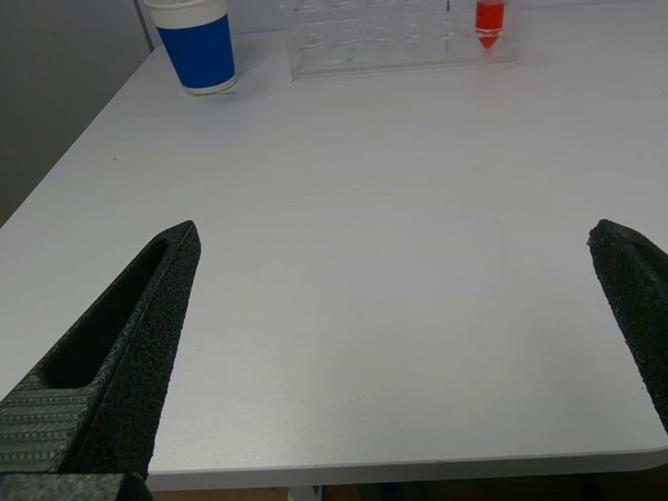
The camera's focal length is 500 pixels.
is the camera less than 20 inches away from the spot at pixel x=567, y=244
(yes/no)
yes

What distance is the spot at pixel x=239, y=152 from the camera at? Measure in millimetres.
about 435 millimetres

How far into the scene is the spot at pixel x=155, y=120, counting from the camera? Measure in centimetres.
about 50.5 centimetres

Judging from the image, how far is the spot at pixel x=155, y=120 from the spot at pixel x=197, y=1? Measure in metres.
about 0.121 metres

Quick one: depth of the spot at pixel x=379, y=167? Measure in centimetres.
about 39.3 centimetres

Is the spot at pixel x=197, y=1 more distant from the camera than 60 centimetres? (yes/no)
no

